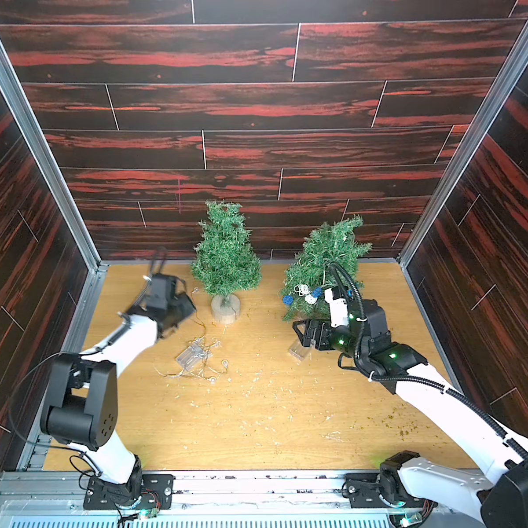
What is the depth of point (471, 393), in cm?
90.8
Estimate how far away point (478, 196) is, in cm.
87.8
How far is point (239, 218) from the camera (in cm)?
77.9
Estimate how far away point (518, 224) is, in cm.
75.5
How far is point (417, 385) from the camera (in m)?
0.514
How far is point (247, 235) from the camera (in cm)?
80.5
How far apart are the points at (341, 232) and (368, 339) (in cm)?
29.2
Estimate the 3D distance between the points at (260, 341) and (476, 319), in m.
0.601
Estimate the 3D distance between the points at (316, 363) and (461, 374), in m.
0.428
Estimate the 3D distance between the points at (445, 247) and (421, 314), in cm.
24.4
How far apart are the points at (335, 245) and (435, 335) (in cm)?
56.2
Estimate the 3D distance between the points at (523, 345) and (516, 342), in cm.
2.3
